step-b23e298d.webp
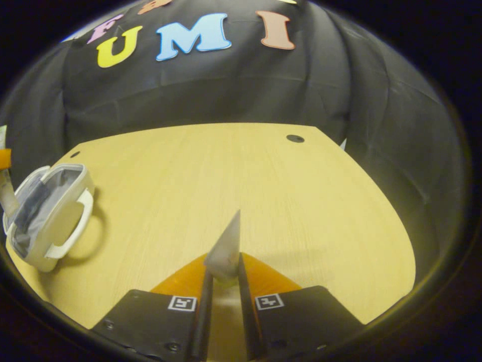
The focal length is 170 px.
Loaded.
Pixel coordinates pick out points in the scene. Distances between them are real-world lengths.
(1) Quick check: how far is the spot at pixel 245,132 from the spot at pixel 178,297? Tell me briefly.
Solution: They're about 19.9 inches apart.
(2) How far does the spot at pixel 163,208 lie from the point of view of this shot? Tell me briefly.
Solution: Around 9.3 inches.
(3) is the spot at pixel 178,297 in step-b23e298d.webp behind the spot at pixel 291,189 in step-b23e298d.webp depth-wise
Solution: nope
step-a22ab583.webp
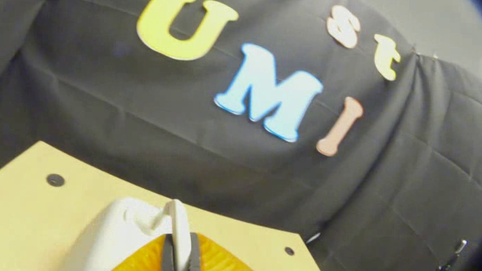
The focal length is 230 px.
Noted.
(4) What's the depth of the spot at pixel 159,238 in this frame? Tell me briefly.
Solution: 4.6 inches, roughly.
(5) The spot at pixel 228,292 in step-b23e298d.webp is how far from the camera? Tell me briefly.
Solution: Looks like 5.2 inches.
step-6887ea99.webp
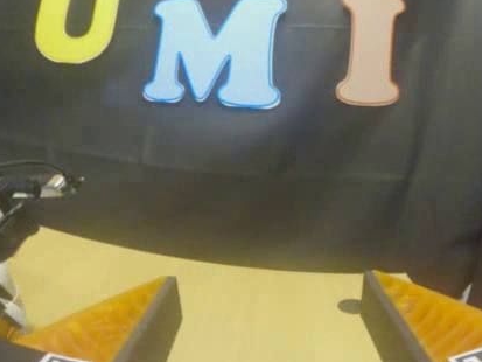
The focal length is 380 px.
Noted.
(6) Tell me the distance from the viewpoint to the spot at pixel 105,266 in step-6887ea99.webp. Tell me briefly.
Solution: Depth: 28.6 inches.
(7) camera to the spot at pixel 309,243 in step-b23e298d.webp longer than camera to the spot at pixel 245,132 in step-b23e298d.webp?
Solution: nope
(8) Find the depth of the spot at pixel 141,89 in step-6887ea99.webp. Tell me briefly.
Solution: Depth: 35.4 inches.
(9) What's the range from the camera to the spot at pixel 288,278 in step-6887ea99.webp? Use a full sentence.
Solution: The spot at pixel 288,278 in step-6887ea99.webp sits about 29.8 inches away.
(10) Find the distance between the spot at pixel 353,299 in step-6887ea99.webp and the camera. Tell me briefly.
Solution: Around 26.4 inches.
